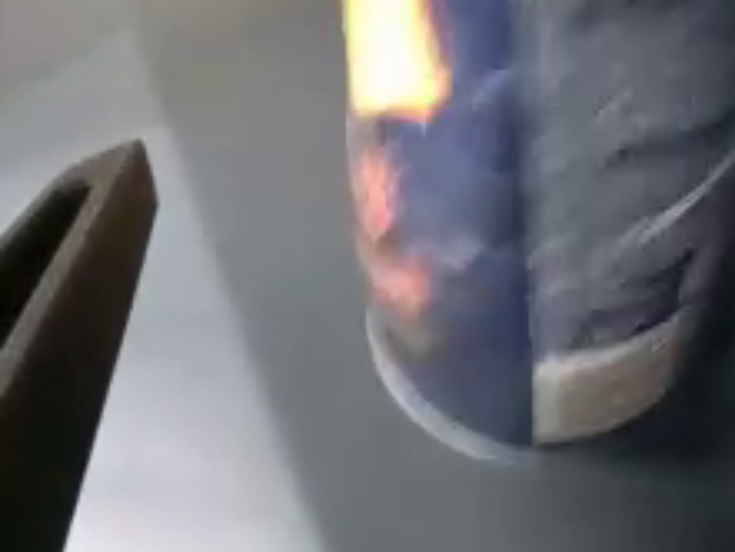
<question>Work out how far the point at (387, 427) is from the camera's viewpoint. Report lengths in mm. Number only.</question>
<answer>224</answer>
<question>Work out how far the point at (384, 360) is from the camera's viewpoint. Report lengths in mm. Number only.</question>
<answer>219</answer>
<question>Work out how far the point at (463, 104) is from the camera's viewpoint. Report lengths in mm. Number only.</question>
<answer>142</answer>
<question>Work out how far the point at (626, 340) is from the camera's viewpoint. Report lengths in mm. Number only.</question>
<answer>181</answer>
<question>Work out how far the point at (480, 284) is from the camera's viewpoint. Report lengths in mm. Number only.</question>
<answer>170</answer>
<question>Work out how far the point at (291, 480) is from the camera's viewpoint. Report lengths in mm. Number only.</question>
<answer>221</answer>
